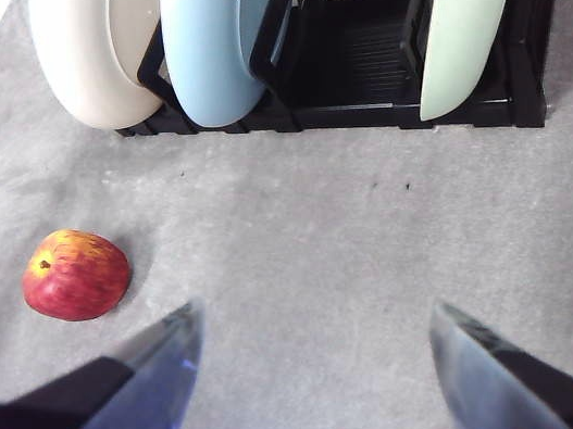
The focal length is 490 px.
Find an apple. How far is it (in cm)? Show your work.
Pixel: (74, 275)
Edges: (60, 319), (95, 234)
Apparent size = sqrt((95 - 60)**2 + (319 - 234)**2) = 92 px
Real size ~ 7.1 cm
Distance from the camera = focal length * real size / apparent size = 490 * 7.1 / 92 = 37.8 cm
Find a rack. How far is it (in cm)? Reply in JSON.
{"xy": [360, 65], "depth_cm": 38.4}
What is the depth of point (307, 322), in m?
0.33
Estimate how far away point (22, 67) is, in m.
0.69
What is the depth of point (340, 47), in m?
0.40
